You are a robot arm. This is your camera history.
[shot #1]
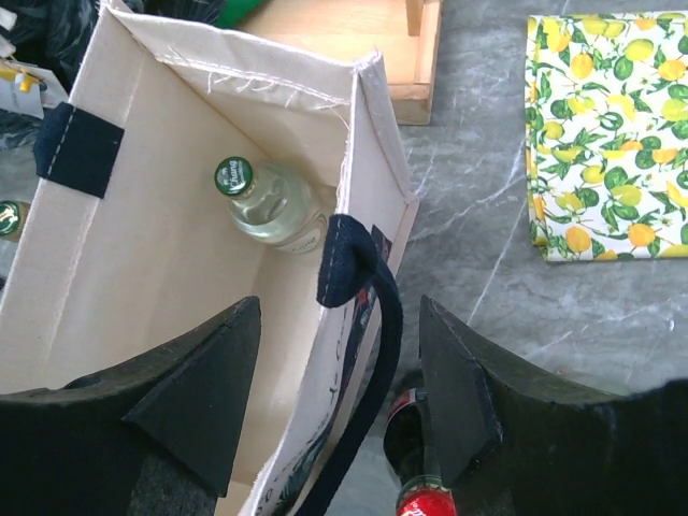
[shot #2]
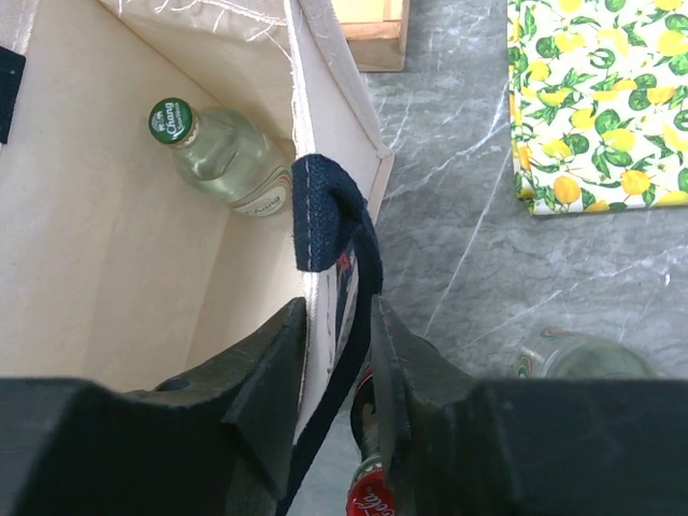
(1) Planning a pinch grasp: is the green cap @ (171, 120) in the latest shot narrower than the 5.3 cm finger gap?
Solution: Yes
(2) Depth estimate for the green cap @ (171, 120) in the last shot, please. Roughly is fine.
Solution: 24 cm
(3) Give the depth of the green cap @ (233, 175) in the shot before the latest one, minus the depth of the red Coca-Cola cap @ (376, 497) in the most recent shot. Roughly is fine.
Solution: 14 cm
